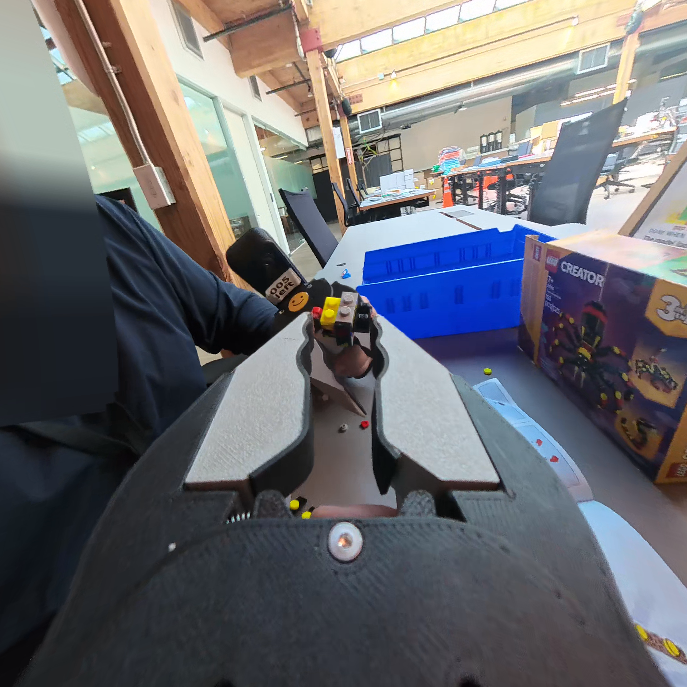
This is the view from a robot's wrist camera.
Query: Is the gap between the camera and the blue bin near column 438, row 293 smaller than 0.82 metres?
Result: Yes
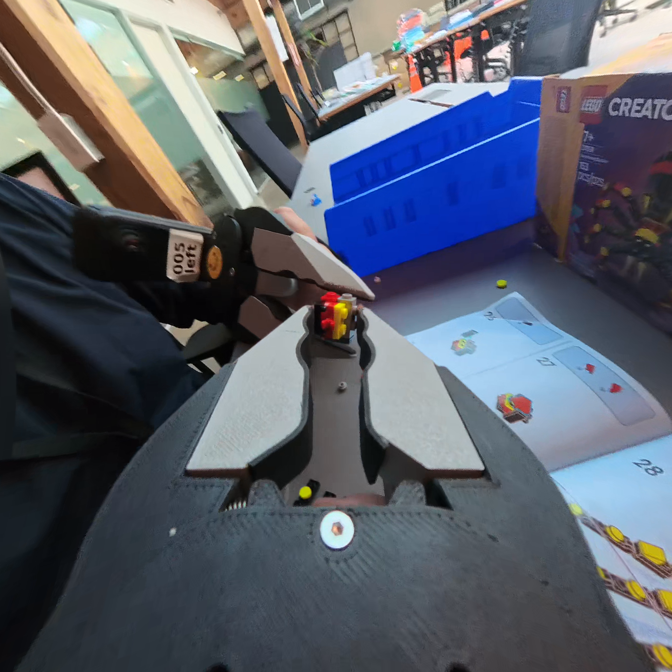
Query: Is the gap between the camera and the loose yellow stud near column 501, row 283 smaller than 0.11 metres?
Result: No
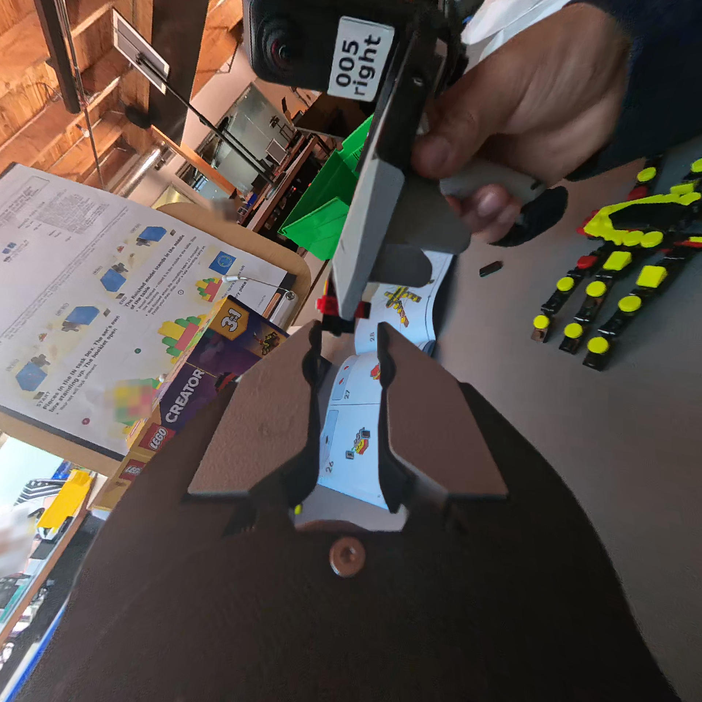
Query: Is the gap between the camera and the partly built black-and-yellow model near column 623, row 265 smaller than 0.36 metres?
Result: Yes
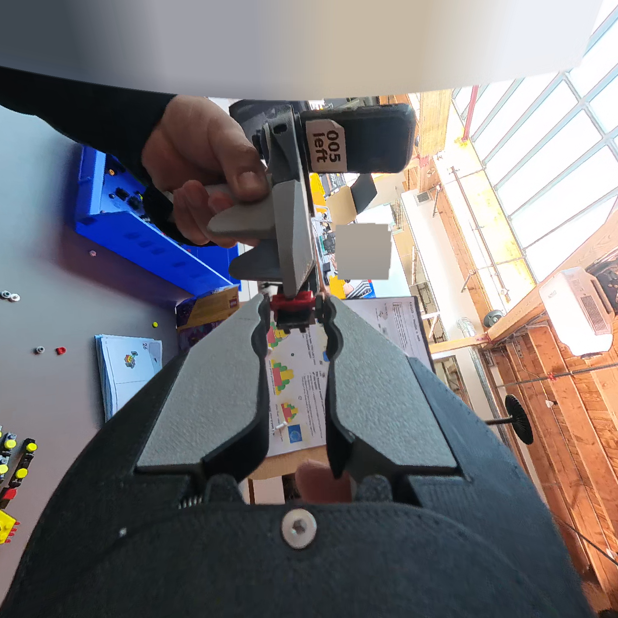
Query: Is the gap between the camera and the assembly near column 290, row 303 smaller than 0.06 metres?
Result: No
